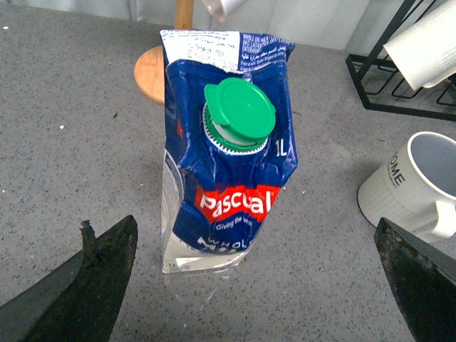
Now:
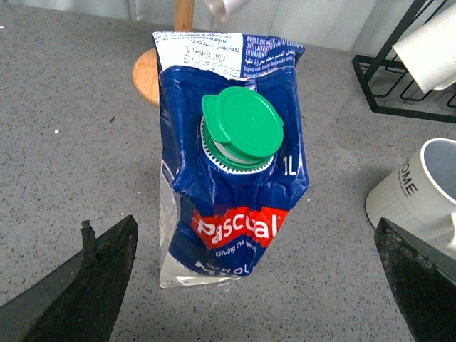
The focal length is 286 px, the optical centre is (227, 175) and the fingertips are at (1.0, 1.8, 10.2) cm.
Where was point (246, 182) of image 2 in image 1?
[243, 162]
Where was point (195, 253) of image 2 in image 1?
[198, 229]
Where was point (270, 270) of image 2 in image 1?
[267, 257]
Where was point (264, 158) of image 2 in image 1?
[258, 140]
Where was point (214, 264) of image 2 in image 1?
[214, 238]
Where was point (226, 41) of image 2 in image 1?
[225, 38]
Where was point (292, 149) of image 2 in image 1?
[283, 133]
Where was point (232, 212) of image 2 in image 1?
[231, 190]
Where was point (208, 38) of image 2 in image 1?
[209, 36]
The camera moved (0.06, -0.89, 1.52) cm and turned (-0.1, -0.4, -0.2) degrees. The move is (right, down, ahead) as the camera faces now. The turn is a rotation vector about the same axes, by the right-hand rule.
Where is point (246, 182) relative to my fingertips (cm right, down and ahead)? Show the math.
In image 1: (243, 162)
Lens distortion: small
With the camera's turn undone = (243, 162) rotated by (0.1, 0.4, 0.2) degrees = (245, 162)
Parallax in y = 162 - 182 = -20 px
Pixels from centre = 162 - 175 = -13 px
Depth = (focal length · move down - pixels from centre · move ahead) / parallax = (286 · (-0.89) - (-13) · 1.52) / (-20) = (-254.54 - (-19.76)) / (-20) = -234.78 / (-20) = 11.7 cm
Right of the camera = (x - centre x) · depth / focal length = (246 - 227) · 11.7 / 286 = 0.8 cm
Down from the camera = (y - centre y) · depth / focal length = (182 - 175) · 11.7 / 286 = 0.3 cm
Offset = (right, down, depth) - fingertips = (0.8, 0.3, 11.7) - (1.0, 1.8, 10.2) = (-0.2, -1.5, 1.5) cm
Would the fingertips close on that exact spot? no
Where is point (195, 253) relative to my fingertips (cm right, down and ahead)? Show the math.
In image 1: (198, 229)
Lens distortion: small
With the camera's turn undone = (198, 229) rotated by (0.1, 0.4, 0.2) degrees = (200, 228)
Parallax in y = 228 - 253 = -25 px
Pixels from centre = 228 - 175 = 53 px
Depth = (focal length · move down - pixels from centre · move ahead) / parallax = (286 · (-0.89) - 53 · 1.52) / (-25) = (-254.54 - 80.56) / (-25) = -335.1 / (-25) = 13.4 cm
Right of the camera = (x - centre x) · depth / focal length = (195 - 227) · 13.4 / 286 = -1.5 cm
Down from the camera = (y - centre y) · depth / focal length = (253 - 175) · 13.4 / 286 = 3.7 cm
Offset = (right, down, depth) - fingertips = (-1.5, 3.7, 13.4) - (1.0, 1.8, 10.2) = (-2.5, 1.9, 3.2) cm
Would the fingertips close on that exact spot? no
